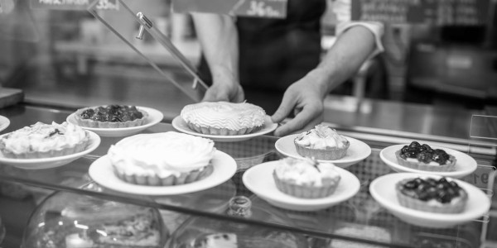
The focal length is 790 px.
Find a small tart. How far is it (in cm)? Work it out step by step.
Pixel: (162, 159)
Edge pixels: (110, 159), (213, 156)
Size in pixels = √((213 − 110)² + (159 − 156)²) = 103 px
Physical size ≈ 14.8 cm
Depth = focal length × physical size ÷ size in pixels = 790 × 14.8 ÷ 103 = 113.5 cm
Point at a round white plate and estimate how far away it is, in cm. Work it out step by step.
Pixel: (119, 185)
Edge pixels: (93, 178), (234, 174)
Size in pixels = √((234 − 93)² + (178 − 174)²) = 141 px
Physical size ≈ 20.5 cm
Depth = focal length × physical size ÷ size in pixels = 790 × 20.5 ÷ 141 = 114.9 cm
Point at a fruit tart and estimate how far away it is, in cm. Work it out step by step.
Pixel: (110, 116)
Edge pixels: (74, 116), (147, 115)
Size in pixels = √((147 − 74)² + (116 − 115)²) = 73 px
Physical size ≈ 12.9 cm
Depth = focal length × physical size ÷ size in pixels = 790 × 12.9 ÷ 73 = 139.6 cm
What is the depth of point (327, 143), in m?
1.284
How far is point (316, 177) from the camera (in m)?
1.093
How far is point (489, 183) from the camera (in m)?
1.193
